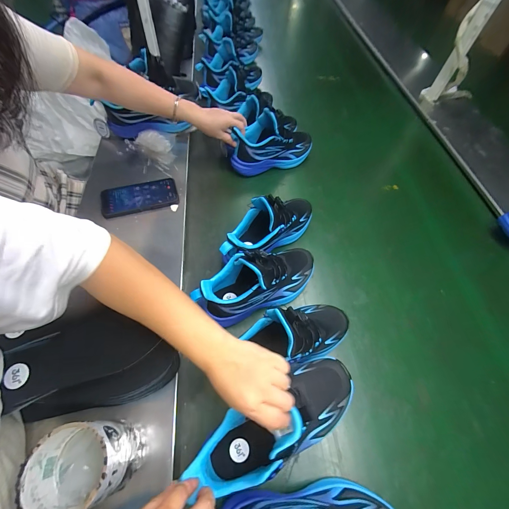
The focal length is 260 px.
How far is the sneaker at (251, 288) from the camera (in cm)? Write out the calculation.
Opposite edges: (194, 301), (312, 255)
Physical size across the line of sight ≈ 22.4 cm
Size in the image = √((312 - 194)² + (301 - 255)²) = 127 px
Distance from the camera = focal length × physical size / size in the image = 260 × 22.4 / 127 = 45.9 cm
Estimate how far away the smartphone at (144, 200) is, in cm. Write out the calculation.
Opposite edges: (101, 205), (177, 190)
Physical size across the line of sight ≈ 17.6 cm
Size in the image = √((177 - 101)² + (205 - 190)²) = 77 px
Distance from the camera = focal length × physical size / size in the image = 260 × 17.6 / 77 = 59.4 cm
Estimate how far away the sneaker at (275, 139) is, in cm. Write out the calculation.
Opposite edges: (231, 148), (311, 147)
Physical size across the line of sight ≈ 20.5 cm
Size in the image = √((311 - 231)² + (148 - 147)²) = 80 px
Distance from the camera = focal length × physical size / size in the image = 260 × 20.5 / 80 = 66.6 cm
